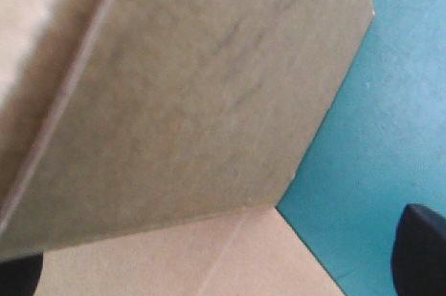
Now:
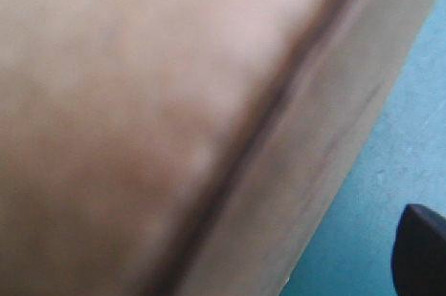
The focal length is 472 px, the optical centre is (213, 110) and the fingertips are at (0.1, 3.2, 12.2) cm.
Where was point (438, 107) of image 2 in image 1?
[423, 17]
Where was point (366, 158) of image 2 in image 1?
[356, 68]
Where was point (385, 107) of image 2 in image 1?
[374, 20]
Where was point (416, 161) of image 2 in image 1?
[400, 69]
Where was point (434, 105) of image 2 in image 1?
[419, 15]
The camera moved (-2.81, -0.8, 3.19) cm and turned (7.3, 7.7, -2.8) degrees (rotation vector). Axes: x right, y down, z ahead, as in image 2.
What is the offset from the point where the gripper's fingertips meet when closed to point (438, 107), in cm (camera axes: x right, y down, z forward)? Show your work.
In image 1: (423, 17)
Lens distortion: small
With the camera's turn undone = (423, 17) rotated by (-7.3, -7.7, 2.8) degrees = (351, 89)
Disparity in x = 351 - 438 = -87 px
Pixels from centre = 351 - 213 = 138 px
Depth = (focal length × move right - pixels from centre × move ahead) / disparity = (472 × (-2.81) - 138 × 3.19) / (-87) = (-1326.32 - 440.22) / (-87) = -1766.54 / (-87) = 20.3 cm
Right of the camera = (x - centre x) × depth / focal length = (438 - 213) × 20.3 / 472 = 9.7 cm
Down from the camera = (y - centre y) × depth / focal length = (107 - 110) × 20.3 / 472 = -0.1 cm
From the fingertips = (right, down, depth) - fingertips = (9.7, -0.1, 20.3) - (0.1, 3.2, 12.2) = (9.6, -3.3, 8.1) cm
Between the fingers? no
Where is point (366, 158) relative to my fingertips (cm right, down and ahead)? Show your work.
In image 1: (356, 68)
Lens distortion: small
With the camera's turn undone = (356, 68) rotated by (-7.3, -7.7, 2.8) degrees = (289, 134)
Disparity in x = 289 - 366 = -77 px
Pixels from centre = 289 - 213 = 76 px
Depth = (focal length × move right - pixels from centre × move ahead) / disparity = (472 × (-2.81) - 76 × 3.19) / (-77) = (-1326.32 - 242.44) / (-77) = -1568.76 / (-77) = 20.4 cm
Right of the camera = (x - centre x) × depth / focal length = (366 - 213) × 20.4 / 472 = 6.6 cm
Down from the camera = (y - centre y) × depth / focal length = (158 - 110) × 20.4 / 472 = 2.1 cm
From the fingertips = (right, down, depth) - fingertips = (6.6, 2.1, 20.4) - (0.1, 3.2, 12.2) = (6.5, -1.1, 8.2) cm
Between the fingers? no
